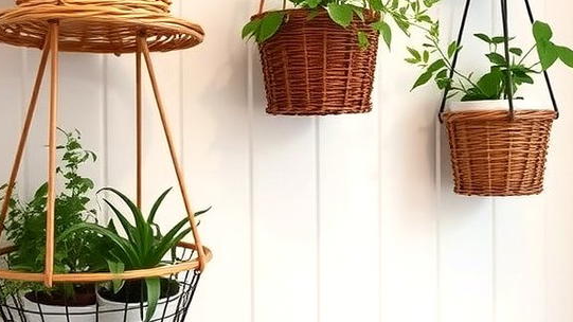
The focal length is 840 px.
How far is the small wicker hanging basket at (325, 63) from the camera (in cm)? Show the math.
Opposite edges: (259, 61), (376, 61)
True span ≈ 16.5 cm
Span in the image = 376 - 259 = 117 px
Depth = focal length * true span / span in the image = 840 * 16.5 / 117 = 118.5 cm
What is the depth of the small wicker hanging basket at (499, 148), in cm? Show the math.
Opposite edges: (442, 121), (554, 121)
True span ≈ 17.6 cm
Span in the image = 554 - 442 = 112 px
Depth = focal length * true span / span in the image = 840 * 17.6 / 112 = 132.0 cm
